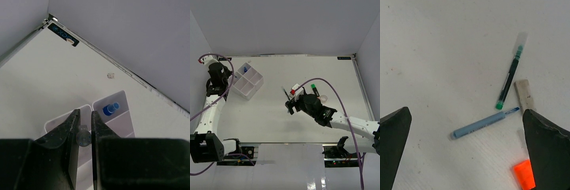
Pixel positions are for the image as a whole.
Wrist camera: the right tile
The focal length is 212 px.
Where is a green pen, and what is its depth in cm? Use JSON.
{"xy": [509, 79], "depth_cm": 32.5}
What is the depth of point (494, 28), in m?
0.360
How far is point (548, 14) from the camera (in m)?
0.381
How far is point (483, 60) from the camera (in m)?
0.338
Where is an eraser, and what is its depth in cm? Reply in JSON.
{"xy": [525, 95], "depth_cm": 31.3}
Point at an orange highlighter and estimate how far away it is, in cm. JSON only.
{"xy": [523, 172], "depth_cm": 27.3}
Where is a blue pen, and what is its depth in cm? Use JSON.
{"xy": [484, 124], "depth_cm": 29.8}
